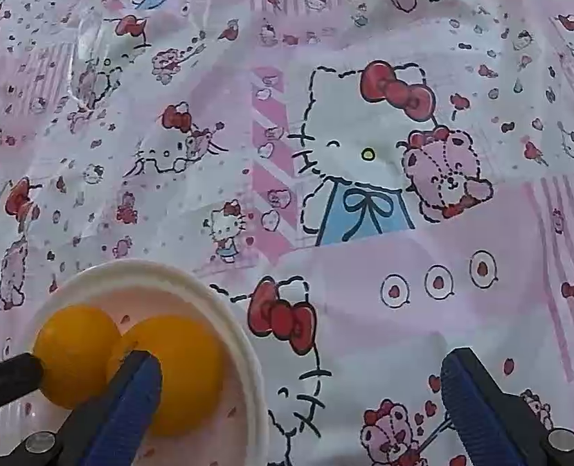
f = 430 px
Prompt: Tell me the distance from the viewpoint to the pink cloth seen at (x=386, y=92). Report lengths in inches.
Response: 10.2 inches.

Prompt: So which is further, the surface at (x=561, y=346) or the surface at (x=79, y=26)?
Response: The surface at (x=79, y=26).

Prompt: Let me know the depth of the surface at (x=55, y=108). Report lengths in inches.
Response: 15.4 inches.

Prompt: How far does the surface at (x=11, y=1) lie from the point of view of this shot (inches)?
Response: 17.0 inches.

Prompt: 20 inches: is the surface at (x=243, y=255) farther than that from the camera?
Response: No.

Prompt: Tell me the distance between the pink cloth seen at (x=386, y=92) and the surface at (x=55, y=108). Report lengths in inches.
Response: 13.3 inches.

